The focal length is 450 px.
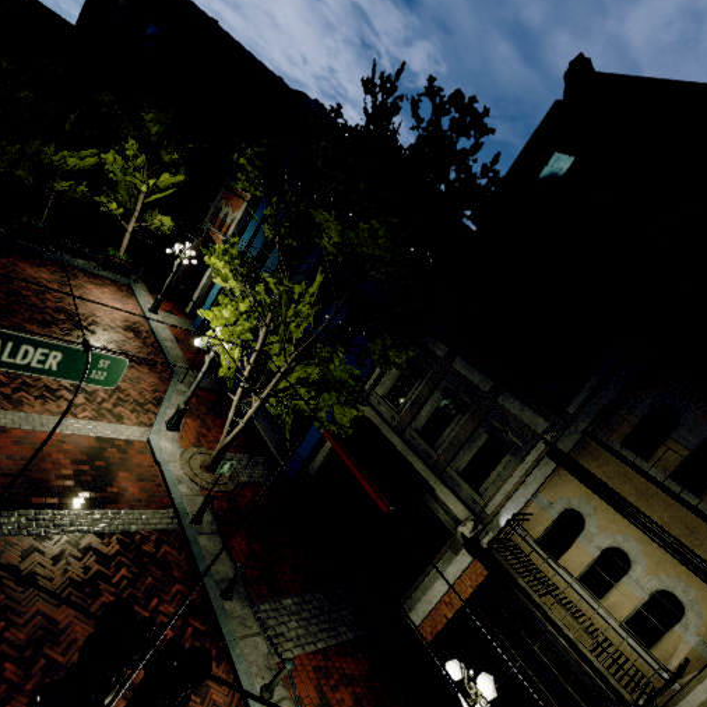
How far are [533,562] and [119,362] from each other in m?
9.30

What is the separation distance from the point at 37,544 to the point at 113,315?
1181 cm

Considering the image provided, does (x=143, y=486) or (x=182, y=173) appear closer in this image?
(x=143, y=486)

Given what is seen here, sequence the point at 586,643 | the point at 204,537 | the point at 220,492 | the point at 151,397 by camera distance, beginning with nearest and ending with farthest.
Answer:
the point at 586,643
the point at 204,537
the point at 220,492
the point at 151,397

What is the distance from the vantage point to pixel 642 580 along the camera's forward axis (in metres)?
8.76

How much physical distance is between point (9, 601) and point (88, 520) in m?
2.17

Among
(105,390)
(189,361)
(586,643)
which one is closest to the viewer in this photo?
(586,643)

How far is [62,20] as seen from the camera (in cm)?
2087

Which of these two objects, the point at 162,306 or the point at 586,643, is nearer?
the point at 586,643

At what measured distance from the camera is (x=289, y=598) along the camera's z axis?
1037cm

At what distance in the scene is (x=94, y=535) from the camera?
8933mm

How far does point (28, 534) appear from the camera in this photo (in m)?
8.14

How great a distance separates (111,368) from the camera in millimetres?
5420

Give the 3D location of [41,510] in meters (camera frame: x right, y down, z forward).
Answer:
(-6.26, 3.15, 8.69)

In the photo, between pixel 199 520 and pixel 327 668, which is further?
pixel 199 520

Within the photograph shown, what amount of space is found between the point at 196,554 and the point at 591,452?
8.90 m

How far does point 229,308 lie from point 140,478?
4844 mm

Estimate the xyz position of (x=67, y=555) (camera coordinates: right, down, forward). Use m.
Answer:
(-5.42, 3.83, 8.26)

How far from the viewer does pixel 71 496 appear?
30.8ft

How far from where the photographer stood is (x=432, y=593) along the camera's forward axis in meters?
10.8

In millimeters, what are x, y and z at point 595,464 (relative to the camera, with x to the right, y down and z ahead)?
(5083, 2349, 9703)

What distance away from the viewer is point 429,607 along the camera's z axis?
423 inches

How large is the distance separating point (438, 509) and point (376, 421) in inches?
117
